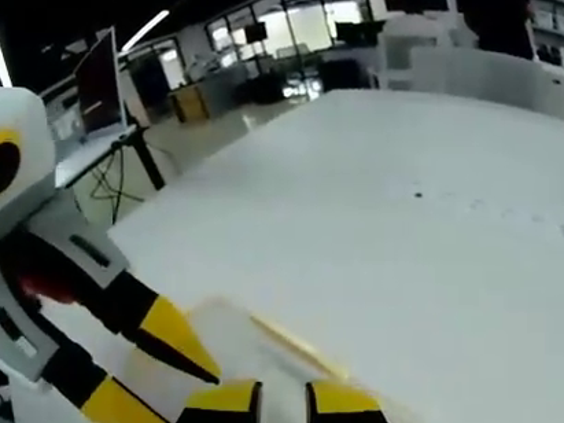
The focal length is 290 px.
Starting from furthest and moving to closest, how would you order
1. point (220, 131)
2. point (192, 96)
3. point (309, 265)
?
point (192, 96) → point (220, 131) → point (309, 265)

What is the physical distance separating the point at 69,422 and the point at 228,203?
37.8cm

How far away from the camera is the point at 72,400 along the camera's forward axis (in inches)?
2.94

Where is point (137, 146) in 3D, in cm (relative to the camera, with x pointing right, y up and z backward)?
(-39.1, 19.1, -71.9)

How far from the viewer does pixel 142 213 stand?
532 mm

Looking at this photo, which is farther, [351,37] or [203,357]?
[351,37]

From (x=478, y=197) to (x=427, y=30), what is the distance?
6.832 ft

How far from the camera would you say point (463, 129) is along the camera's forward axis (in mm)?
501

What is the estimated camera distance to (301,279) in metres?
0.280

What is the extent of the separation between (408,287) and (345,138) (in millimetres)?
392

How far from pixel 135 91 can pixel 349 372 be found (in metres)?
5.653

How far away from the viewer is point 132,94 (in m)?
4.468

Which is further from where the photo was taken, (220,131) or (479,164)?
(220,131)

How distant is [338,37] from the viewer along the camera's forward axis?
4163 millimetres

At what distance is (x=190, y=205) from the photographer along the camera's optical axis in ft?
1.606

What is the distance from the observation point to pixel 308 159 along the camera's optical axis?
0.514 m

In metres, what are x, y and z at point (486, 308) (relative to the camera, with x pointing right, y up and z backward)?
(0.176, -0.075, -0.194)

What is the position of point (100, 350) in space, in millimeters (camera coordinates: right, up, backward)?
(-211, -152, -259)

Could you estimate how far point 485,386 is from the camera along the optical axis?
0.465ft

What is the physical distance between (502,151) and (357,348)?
0.443m

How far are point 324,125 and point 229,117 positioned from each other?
411.3 cm

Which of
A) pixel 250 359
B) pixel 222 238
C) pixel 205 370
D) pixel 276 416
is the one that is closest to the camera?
pixel 205 370

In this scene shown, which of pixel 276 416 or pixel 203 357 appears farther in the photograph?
pixel 276 416
